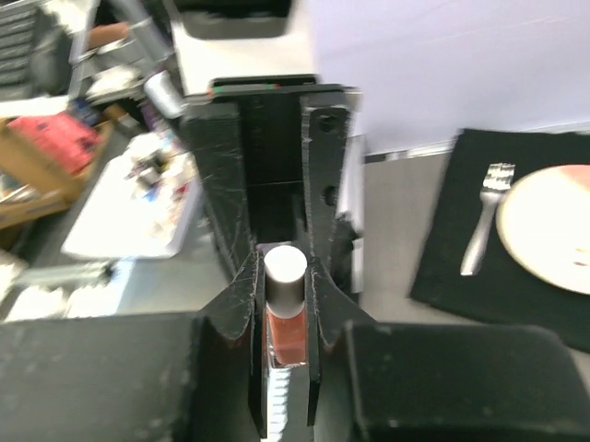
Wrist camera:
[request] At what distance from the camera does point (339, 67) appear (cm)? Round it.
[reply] 62 centimeters
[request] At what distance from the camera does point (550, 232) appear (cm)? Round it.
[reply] 49 centimeters
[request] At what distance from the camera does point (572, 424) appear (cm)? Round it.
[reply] 3 centimeters
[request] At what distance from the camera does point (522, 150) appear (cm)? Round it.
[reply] 59 centimeters
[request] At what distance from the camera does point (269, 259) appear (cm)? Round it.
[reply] 13 centimeters
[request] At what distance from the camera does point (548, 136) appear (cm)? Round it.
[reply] 59 centimeters
